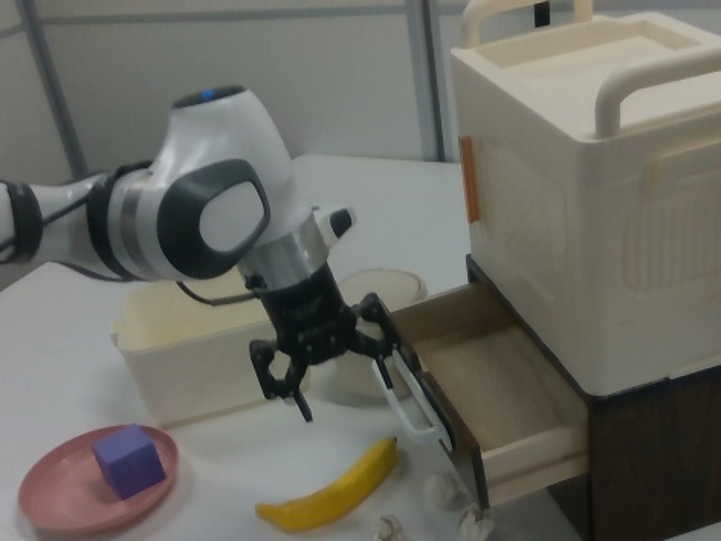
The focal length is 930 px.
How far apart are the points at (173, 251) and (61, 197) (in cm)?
12.2
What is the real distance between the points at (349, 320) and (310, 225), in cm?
11.3
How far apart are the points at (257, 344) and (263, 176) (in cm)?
19.5
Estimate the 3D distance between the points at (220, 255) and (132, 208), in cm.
7.9
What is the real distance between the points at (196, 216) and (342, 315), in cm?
22.2
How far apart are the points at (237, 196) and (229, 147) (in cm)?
4.7
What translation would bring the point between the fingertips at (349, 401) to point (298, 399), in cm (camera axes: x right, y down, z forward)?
-5.0, -0.3, -2.8
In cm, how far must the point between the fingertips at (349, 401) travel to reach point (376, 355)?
6.7
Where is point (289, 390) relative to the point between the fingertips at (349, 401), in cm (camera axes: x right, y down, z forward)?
-5.8, -1.2, -3.7
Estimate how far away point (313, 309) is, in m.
0.880
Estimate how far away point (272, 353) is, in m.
0.929
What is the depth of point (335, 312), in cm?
89.7
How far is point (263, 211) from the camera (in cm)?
78.5
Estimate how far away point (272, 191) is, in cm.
81.1
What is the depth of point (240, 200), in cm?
76.1
